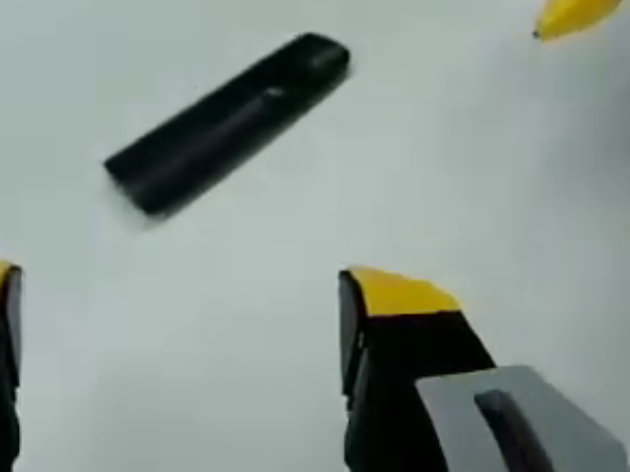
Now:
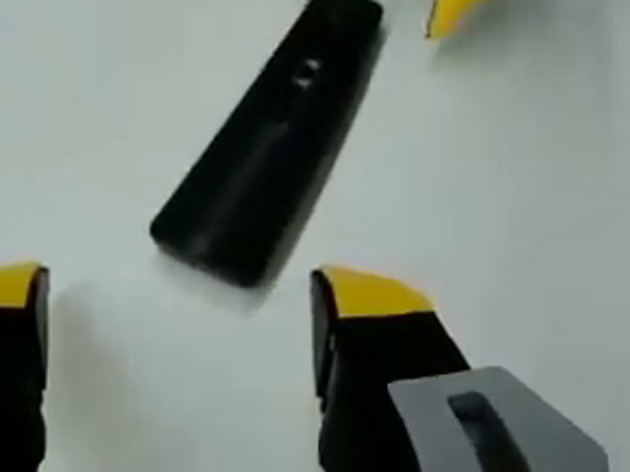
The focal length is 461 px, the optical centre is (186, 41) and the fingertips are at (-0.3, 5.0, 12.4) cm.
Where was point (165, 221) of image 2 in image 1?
[116, 161]
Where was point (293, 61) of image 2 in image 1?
[258, 87]
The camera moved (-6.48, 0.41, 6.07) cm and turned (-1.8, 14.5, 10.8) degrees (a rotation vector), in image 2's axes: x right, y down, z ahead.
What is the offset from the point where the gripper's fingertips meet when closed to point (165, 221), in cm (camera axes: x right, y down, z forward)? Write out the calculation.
In image 1: (116, 161)
Lens distortion: small
Without the rotation = (116, 161) rotated by (1.8, -14.5, -10.8) degrees = (16, 176)
Parallax in x = 16 − 165 = -149 px
Pixels from centre = 16 − 186 = -170 px
Depth = (focal length × move right − pixels from centre × move ahead) ÷ parallax = (461 × (-6.48) − (-170) × 6.07) ÷ (-149) = (-2987.28 − (-1031.9)) ÷ (-149) = -1955.38 ÷ (-149) = 13.1 cm
Right of the camera ≈ -0.6 cm
Down from the camera ≈ 5.4 cm
From the fingertips = (right, down, depth) − fingertips = (-0.6, 5.4, 13.1) − (-0.3, 5.0, 12.4) = (-0.3, 0.4, 0.7) cm
If I closed now, would that point be between the fingertips? maybe
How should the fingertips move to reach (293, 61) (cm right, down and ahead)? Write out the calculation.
In image 1: (258, 87)
Lens distortion: small
Without the rotation = (258, 87) rotated by (1.8, -14.5, -10.8) degrees = (147, 69)
Parallax in x = 147 − 293 = -146 px
Pixels from centre = 147 − 186 = -39 px
Depth = (focal length × move right − pixels from centre × move ahead) ÷ parallax = (461 × (-6.48) − (-39) × 6.07) ÷ (-146) = (-2987.28 − (-236.73)) ÷ (-146) = -2750.55 ÷ (-146) = 18.8 cm
Right of the camera = (x − centre x) × depth ÷ focal length = (293 − 186) × 18.8 ÷ 461 = 4.4 cm
Down from the camera = (y − centre y) × depth ÷ focal length = (61 − 41) × 18.8 ÷ 461 = 0.8 cm
From the fingertips = (right, down, depth) − fingertips = (4.4, 0.8, 18.8) − (-0.3, 5.0, 12.4) = (4.7, -4.2, 6.4) cm
If I closed now, would that point be between the fingertips? no
